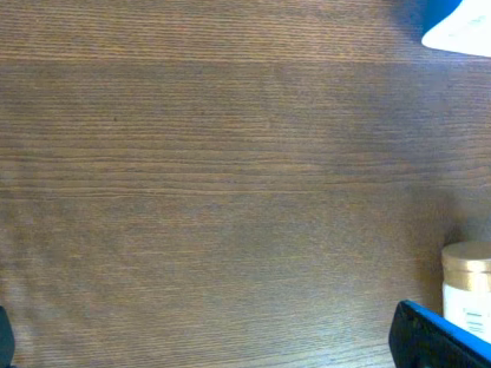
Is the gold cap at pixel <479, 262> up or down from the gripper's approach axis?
down
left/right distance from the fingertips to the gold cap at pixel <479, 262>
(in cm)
22.0 cm right
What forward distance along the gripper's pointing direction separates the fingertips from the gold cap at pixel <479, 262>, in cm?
17.7 cm
